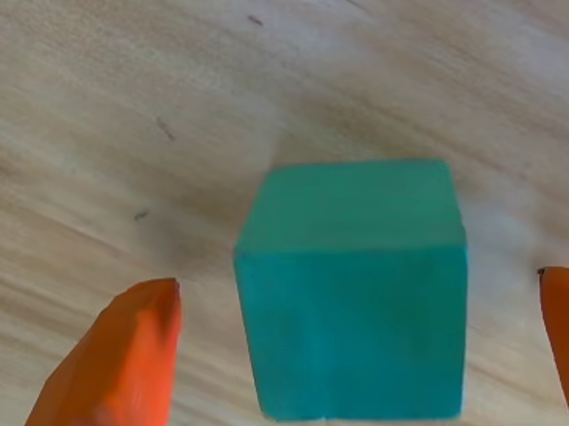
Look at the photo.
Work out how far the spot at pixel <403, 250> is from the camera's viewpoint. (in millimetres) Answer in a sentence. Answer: From the lens, the spot at pixel <403, 250> is about 102 millimetres away.
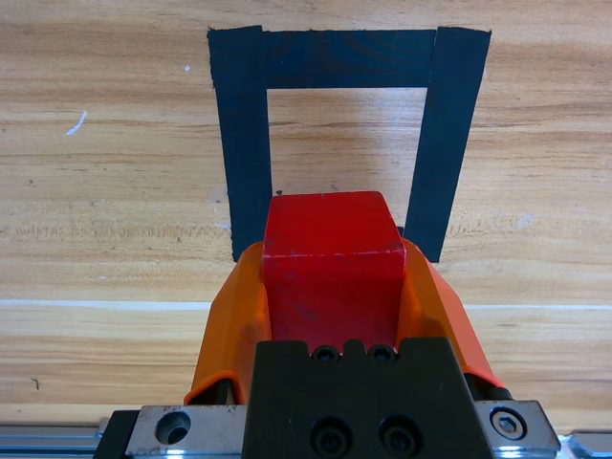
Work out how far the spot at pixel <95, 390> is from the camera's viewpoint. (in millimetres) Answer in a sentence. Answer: From the lens, the spot at pixel <95, 390> is about 242 millimetres away.
